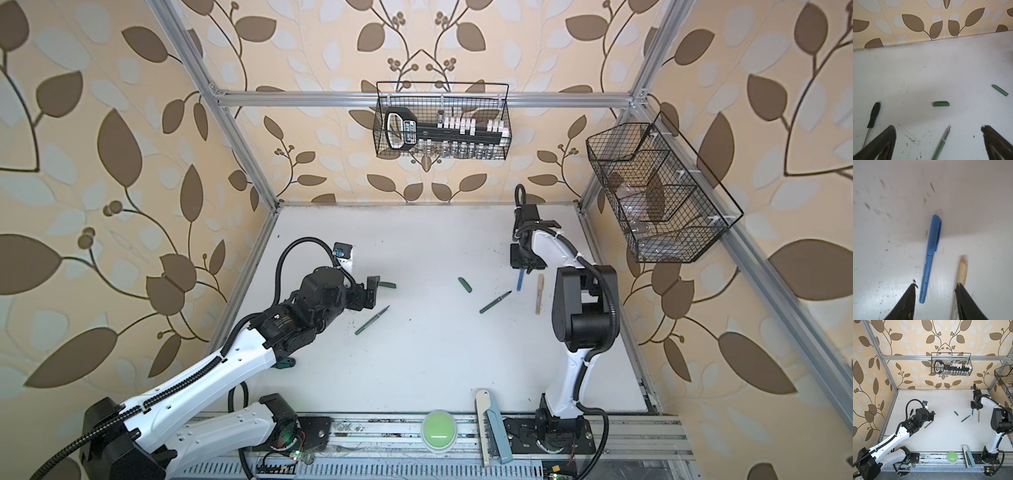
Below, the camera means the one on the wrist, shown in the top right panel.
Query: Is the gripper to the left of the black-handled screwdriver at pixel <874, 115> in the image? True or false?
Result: False
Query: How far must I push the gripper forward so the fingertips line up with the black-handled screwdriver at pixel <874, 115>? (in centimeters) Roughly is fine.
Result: 15 cm
